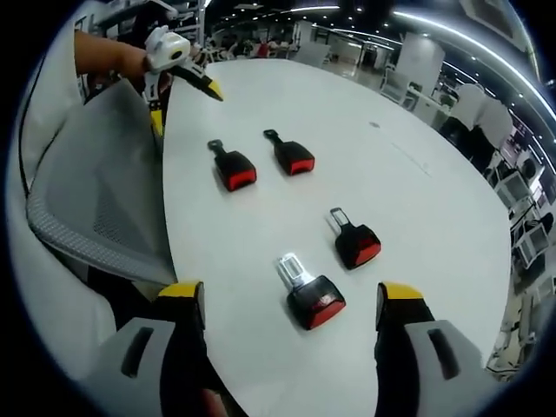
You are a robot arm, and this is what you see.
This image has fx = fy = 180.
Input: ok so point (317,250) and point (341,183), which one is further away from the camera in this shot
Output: point (341,183)
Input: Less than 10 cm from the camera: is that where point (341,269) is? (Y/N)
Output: N
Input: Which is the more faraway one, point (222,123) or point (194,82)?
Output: point (222,123)
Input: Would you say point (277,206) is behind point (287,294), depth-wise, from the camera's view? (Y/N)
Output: Y
